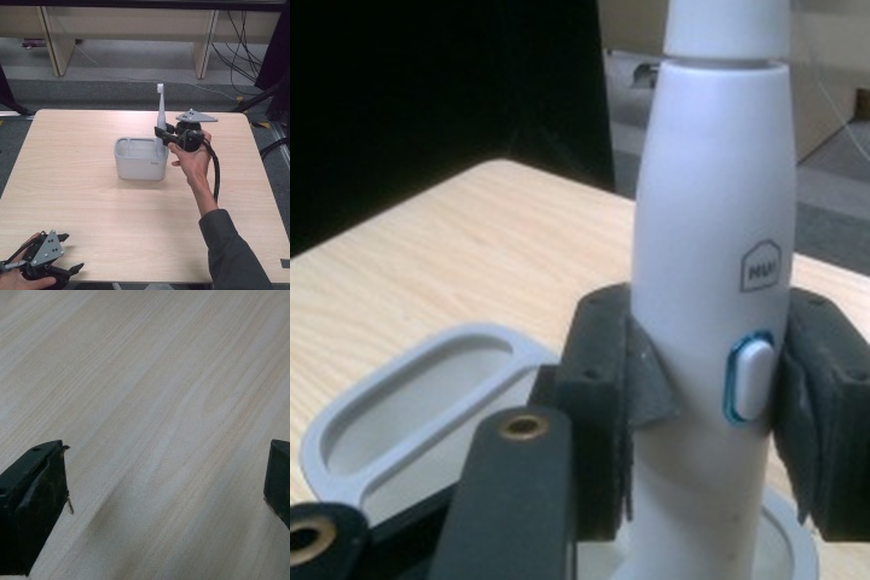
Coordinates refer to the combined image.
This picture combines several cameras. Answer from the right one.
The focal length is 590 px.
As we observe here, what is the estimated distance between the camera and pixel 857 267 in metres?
1.512

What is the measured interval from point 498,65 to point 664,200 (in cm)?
110.9

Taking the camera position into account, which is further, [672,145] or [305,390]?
[305,390]

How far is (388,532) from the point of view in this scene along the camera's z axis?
6.7 cm

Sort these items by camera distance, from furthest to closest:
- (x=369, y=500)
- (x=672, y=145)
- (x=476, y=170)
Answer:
(x=476, y=170)
(x=369, y=500)
(x=672, y=145)

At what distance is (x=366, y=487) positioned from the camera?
0.544ft

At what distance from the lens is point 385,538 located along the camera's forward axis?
66 mm

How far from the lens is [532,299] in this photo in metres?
0.404

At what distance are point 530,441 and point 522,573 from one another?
19 mm

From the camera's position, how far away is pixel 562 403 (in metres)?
0.075

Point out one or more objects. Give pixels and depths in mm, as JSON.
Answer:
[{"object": "electric toothbrush", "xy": [710, 277], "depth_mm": 81}]

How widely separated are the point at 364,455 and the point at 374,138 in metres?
0.845

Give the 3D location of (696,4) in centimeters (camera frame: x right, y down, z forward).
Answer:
(1.5, -3.7, 7.3)

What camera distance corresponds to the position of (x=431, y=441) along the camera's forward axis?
0.180 meters

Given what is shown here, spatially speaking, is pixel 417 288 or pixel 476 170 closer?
pixel 417 288

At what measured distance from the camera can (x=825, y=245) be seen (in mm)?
1561

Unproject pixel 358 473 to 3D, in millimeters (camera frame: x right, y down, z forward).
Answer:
(-61, 51, 170)
